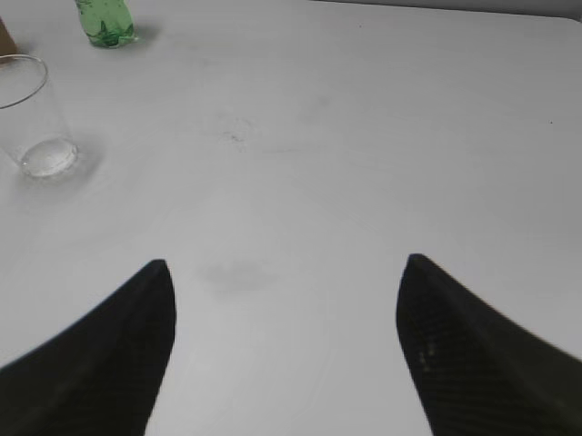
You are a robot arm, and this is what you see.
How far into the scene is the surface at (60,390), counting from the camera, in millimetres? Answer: 64 mm
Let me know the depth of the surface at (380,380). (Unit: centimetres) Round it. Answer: 31 cm
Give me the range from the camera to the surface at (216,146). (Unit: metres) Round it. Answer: 0.45 m
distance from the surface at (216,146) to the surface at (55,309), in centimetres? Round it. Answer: 21 cm
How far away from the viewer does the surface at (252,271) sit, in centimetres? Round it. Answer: 36 cm
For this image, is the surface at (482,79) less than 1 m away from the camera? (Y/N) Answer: Y
